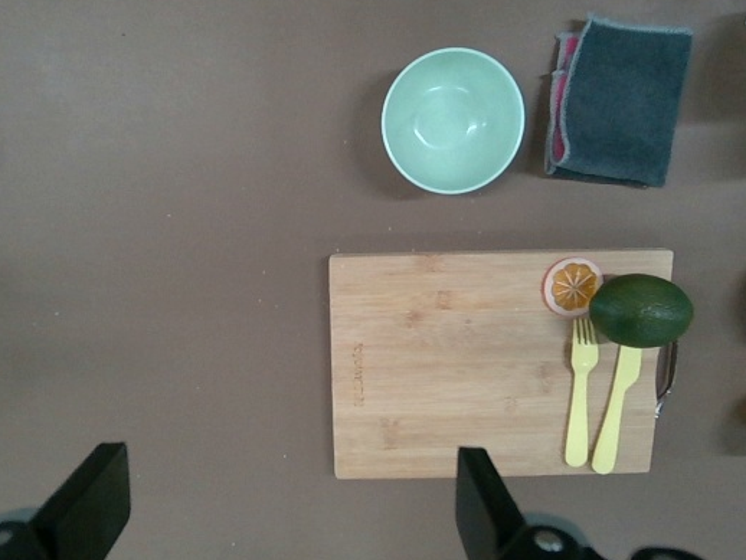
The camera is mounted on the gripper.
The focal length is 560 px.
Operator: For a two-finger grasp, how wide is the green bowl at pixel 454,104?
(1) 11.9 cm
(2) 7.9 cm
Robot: 1
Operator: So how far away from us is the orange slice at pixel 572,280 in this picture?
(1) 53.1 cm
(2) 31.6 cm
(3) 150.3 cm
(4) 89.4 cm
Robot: 1
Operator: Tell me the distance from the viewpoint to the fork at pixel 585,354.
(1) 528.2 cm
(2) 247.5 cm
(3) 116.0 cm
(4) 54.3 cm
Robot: 4
